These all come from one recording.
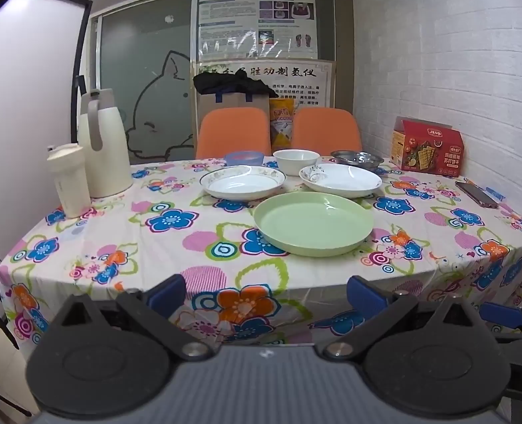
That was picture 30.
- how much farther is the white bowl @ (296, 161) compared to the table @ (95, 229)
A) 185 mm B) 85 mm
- A) 185 mm
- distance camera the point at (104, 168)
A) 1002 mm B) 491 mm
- B) 491 mm
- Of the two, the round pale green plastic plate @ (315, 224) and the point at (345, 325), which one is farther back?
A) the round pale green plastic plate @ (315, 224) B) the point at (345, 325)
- A) the round pale green plastic plate @ (315, 224)
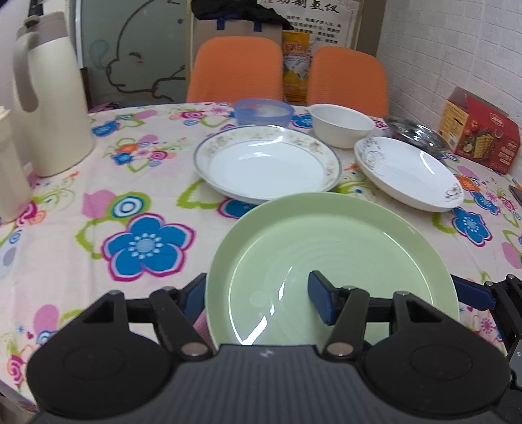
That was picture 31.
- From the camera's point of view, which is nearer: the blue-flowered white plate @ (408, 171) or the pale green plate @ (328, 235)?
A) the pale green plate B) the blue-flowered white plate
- A) the pale green plate
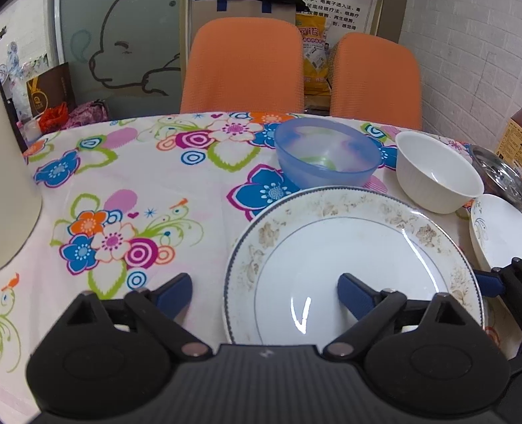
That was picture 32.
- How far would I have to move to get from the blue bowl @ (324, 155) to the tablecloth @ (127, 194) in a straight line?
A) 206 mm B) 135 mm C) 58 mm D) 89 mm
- A) 206 mm
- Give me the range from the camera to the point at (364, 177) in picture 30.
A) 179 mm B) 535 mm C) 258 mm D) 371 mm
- B) 535 mm
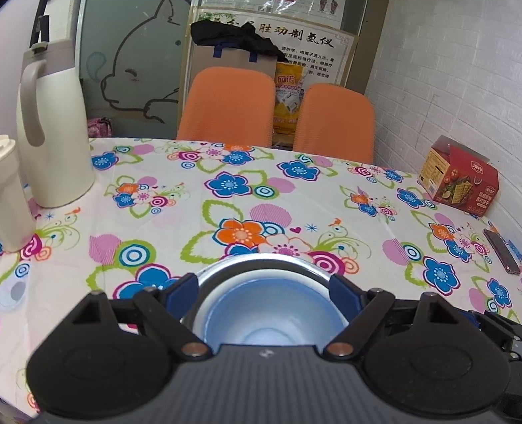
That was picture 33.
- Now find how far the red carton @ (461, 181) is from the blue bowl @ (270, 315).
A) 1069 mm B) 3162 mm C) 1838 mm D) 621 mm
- D) 621 mm
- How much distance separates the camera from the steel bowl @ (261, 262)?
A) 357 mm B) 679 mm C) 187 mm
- C) 187 mm
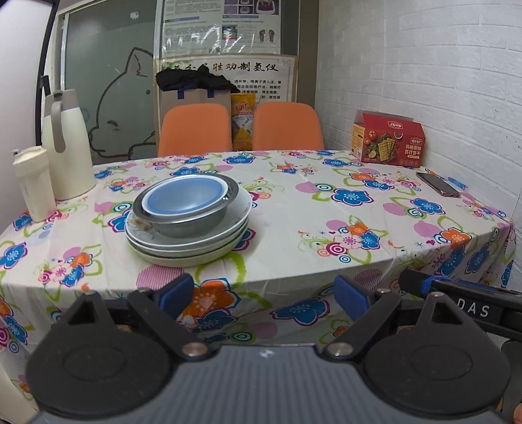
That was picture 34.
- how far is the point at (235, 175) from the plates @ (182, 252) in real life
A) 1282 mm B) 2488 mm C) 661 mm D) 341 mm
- D) 341 mm
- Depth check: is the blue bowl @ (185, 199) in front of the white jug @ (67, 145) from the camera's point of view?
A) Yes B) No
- A) Yes
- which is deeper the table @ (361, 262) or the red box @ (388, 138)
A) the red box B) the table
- A) the red box
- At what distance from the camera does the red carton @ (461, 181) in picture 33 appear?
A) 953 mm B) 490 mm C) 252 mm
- B) 490 mm
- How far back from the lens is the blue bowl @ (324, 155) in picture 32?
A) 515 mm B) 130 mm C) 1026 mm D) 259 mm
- D) 259 mm
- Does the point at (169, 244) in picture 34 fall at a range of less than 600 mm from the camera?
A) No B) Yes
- B) Yes
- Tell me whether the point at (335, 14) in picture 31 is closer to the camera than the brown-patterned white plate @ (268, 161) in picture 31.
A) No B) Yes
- A) No
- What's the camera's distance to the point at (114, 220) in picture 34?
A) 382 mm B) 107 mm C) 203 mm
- A) 382 mm
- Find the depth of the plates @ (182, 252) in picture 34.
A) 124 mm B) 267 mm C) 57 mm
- B) 267 mm
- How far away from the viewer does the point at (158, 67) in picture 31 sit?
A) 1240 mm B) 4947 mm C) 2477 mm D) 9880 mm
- A) 1240 mm
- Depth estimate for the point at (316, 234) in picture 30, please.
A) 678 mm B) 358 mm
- B) 358 mm
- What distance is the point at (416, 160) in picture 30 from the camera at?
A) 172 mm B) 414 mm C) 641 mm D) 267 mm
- C) 641 mm
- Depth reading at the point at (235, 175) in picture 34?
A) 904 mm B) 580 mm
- B) 580 mm
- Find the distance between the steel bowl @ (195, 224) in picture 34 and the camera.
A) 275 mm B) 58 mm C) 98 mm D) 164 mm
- A) 275 mm
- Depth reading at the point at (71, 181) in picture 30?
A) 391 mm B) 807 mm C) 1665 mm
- A) 391 mm
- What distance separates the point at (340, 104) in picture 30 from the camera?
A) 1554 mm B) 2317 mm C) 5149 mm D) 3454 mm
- A) 1554 mm
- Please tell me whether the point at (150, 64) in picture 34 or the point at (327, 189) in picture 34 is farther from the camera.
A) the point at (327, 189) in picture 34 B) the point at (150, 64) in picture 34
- B) the point at (150, 64) in picture 34
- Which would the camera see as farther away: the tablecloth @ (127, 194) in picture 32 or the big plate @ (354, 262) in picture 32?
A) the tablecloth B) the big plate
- A) the tablecloth
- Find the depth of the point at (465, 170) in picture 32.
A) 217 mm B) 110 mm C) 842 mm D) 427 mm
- A) 217 mm
